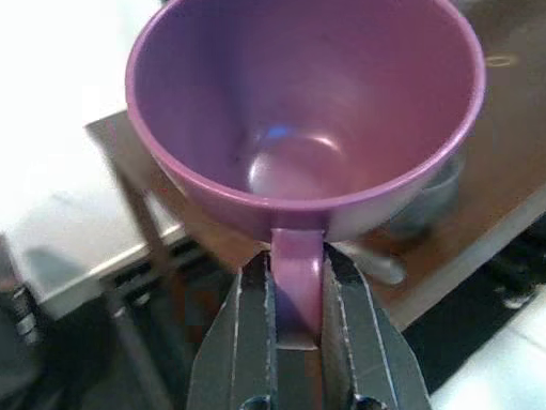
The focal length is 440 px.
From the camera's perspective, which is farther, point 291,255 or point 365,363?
point 291,255

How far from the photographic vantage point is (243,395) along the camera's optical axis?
6.5 centimetres

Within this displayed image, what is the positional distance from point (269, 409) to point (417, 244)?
330mm

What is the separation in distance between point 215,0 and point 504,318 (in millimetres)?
1123

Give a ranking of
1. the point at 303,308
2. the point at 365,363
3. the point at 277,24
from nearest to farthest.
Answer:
the point at 365,363 < the point at 303,308 < the point at 277,24

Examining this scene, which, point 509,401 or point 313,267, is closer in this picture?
point 313,267

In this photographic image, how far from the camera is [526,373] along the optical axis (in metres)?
0.94

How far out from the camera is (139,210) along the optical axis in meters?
0.81

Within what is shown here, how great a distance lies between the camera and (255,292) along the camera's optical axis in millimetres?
85

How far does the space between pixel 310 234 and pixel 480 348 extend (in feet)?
3.50

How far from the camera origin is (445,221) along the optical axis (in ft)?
1.28

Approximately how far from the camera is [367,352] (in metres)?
0.07

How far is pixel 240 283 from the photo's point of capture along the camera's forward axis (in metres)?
0.09

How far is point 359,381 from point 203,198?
0.05 m

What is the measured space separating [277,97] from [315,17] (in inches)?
1.32

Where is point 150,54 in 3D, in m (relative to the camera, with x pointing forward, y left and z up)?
(0.110, 0.031, 0.038)

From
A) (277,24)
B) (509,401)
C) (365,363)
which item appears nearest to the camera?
(365,363)

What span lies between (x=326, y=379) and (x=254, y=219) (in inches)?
1.37

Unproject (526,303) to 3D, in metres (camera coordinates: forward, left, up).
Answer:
(1.074, -0.615, -0.239)

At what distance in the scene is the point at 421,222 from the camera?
1.238ft

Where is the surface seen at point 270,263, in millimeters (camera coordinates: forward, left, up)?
(95, 0, -13)

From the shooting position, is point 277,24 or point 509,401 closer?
point 277,24

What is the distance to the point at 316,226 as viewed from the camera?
9.2 centimetres
